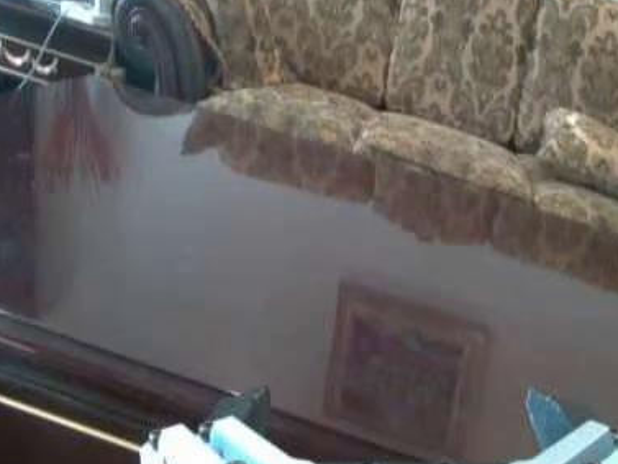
Which is at a greater distance from the camera, the sofa near (461, 38) or the spot at (446, 232)? the sofa near (461, 38)
Which of the spot at (45, 186) and the spot at (540, 27) is at the front, depth-wise? the spot at (45, 186)
depth from camera for the spot at (235, 54)
(Unit: feet) A rough figure will do. 6 feet
How distant is the spot at (540, 27) from the sofa near (461, 38), in feet? A rough figure will do. 1 foot
How far back from the lens is the spot at (154, 125), in feet? A rough figure will do. 4 feet
From this vantage point, how far off is the spot at (520, 15), in feet? A rough figure will do. 7 feet
distance camera the spot at (194, 43)
(Unit: feet) A rough figure will do. 6 feet
how far the spot at (235, 54) from the spot at (45, 186)
(Unit: feet) A rough figure will do. 4 feet
